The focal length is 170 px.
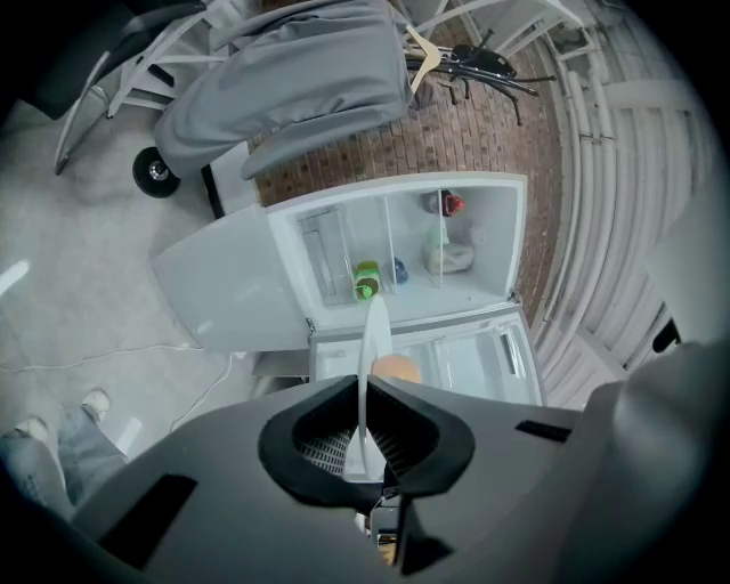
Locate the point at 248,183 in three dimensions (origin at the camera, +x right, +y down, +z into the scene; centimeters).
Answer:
(-68.0, -65.0, 80.4)

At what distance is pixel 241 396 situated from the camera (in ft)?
2.85

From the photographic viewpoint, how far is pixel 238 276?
0.47m

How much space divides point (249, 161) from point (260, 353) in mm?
1202

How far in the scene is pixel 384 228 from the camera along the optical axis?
0.87 meters

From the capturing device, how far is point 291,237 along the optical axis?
499 millimetres

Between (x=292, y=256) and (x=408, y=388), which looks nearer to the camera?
(x=408, y=388)

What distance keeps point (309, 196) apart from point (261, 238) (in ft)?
0.57

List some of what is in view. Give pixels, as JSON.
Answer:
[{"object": "plate", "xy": [372, 331]}, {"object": "egg", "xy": [396, 366]}]

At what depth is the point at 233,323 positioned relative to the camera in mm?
567

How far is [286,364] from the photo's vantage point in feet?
3.45

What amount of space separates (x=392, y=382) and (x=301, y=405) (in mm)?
51

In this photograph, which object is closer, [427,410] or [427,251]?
[427,410]

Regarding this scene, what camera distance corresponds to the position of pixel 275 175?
82.0 centimetres

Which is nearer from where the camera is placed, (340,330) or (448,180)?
(448,180)

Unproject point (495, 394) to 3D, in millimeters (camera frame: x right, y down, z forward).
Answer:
(399, 306, 399)

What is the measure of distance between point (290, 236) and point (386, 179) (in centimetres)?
32.3

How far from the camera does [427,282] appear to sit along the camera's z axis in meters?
0.78
